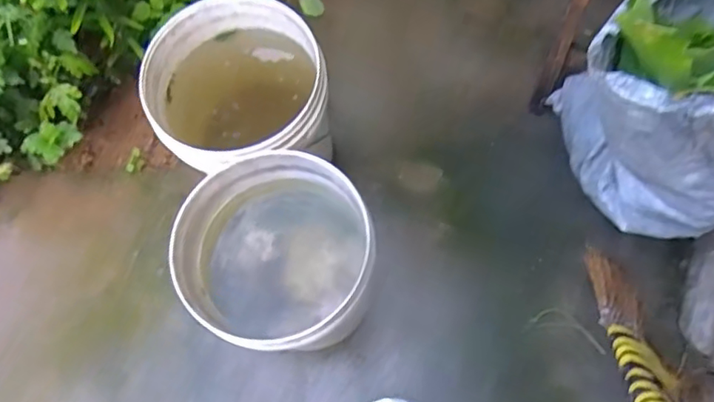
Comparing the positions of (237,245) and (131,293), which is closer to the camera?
(237,245)

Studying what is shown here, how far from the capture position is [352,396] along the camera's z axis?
1139 mm

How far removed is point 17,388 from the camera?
46.95 inches

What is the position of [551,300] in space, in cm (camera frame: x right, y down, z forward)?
(38.5, 19.6, 114.2)

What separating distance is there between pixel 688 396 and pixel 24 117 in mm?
1366

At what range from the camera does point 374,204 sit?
1.295m

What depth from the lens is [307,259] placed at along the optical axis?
1146 mm

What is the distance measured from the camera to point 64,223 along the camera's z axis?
1264 millimetres

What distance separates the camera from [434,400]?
115.1 centimetres

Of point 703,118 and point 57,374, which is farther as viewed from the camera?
point 57,374

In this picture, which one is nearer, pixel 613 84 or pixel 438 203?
pixel 613 84

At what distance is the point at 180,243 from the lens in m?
0.899

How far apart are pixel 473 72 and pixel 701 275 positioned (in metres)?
0.638

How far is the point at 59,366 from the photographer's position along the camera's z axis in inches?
47.23

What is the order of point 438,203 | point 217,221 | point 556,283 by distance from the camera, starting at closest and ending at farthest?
point 217,221, point 556,283, point 438,203

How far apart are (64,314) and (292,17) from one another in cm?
78.6

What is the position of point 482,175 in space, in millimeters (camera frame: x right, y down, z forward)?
(278, -57, 1282)

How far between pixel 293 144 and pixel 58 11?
0.480 m

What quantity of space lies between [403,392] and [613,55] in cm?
73.2

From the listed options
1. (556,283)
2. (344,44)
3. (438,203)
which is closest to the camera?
(556,283)

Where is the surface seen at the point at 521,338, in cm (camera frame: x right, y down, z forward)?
(32.5, 27.1, 113.8)

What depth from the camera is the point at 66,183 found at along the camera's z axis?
129.4 centimetres

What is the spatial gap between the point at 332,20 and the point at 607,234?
0.852 metres
